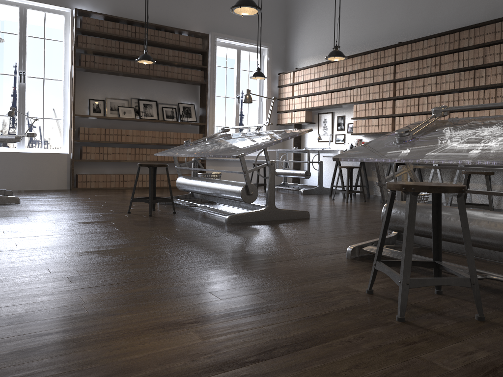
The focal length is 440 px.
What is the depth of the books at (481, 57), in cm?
570.4
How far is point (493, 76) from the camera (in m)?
5.534
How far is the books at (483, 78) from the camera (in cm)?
568.4
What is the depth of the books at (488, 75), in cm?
562.7
